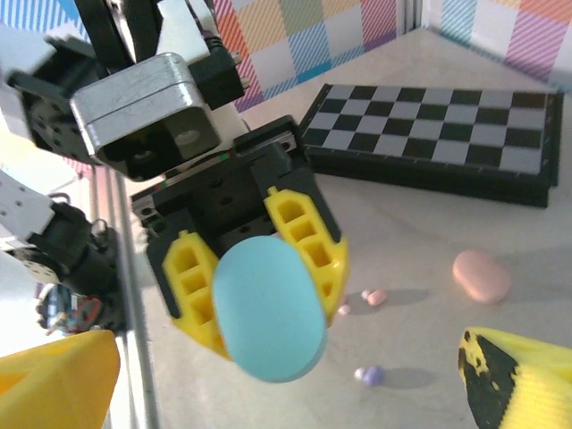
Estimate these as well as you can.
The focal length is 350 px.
How much more must the gripper move forward for its fingers to be level with the pink case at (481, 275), in millimetres? Reply in plain English.
Answer: It's 237 mm.
Would you say the pink case is left or right of the gripper? Reply in plain English.
Answer: Easy: right.
